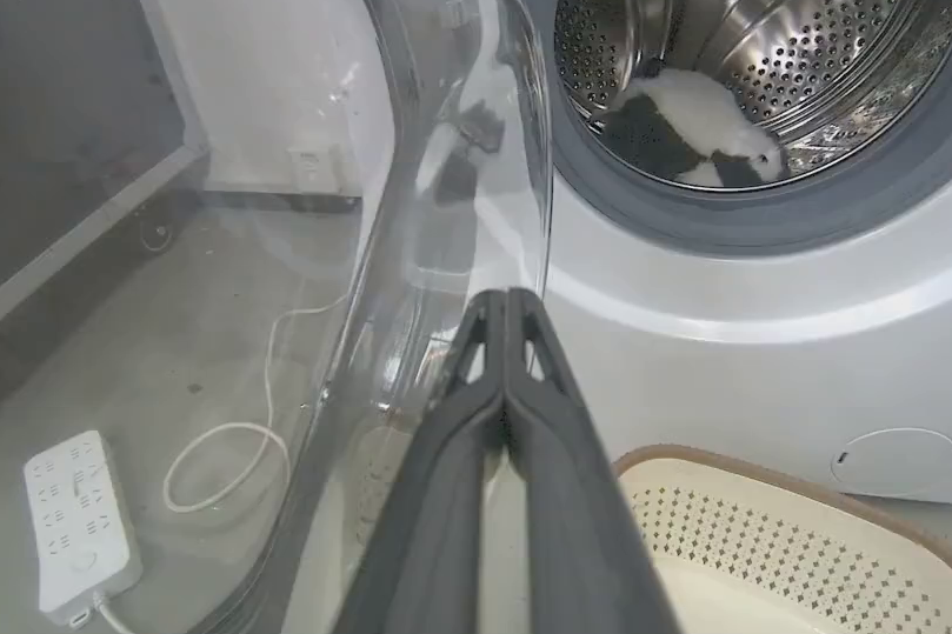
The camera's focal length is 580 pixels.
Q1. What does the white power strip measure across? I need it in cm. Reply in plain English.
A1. Best guess: 10.0 cm.

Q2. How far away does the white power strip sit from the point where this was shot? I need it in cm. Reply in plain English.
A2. The depth is 65.0 cm.

